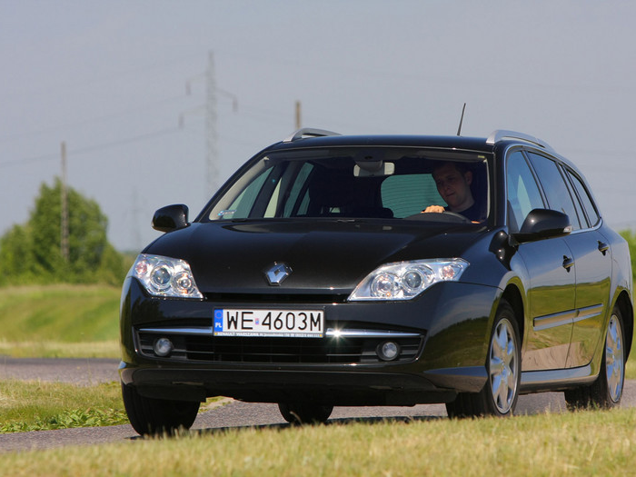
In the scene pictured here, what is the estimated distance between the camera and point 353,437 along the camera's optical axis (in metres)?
11.8

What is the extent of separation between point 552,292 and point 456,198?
956 millimetres

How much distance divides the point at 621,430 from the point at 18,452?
3457mm

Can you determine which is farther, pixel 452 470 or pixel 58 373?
pixel 58 373

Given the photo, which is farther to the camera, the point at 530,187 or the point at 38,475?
the point at 530,187

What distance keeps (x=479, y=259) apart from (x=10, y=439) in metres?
3.80

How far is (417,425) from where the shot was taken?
12.7 meters

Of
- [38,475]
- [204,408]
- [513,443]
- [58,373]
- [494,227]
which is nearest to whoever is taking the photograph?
[38,475]

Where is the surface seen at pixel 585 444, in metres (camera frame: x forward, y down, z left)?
(11.67, 0.97, -1.26)

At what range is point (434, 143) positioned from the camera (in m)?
16.3

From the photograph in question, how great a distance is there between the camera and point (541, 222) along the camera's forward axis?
49.9ft

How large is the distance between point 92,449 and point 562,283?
6.03m

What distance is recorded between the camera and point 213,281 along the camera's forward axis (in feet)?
43.6

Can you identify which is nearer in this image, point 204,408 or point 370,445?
point 370,445

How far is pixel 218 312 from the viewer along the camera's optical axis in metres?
13.1

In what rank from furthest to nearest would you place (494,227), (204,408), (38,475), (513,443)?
(204,408)
(494,227)
(513,443)
(38,475)

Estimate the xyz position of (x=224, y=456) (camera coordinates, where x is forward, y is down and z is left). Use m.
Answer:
(10.41, 0.92, 0.39)

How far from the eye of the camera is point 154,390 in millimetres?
13855

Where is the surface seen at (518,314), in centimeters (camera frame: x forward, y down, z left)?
(1482, 46, -120)

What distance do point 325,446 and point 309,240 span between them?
278 centimetres

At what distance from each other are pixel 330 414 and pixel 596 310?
7.68 ft

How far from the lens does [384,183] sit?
16.0 m

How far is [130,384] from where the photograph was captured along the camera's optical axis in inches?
556
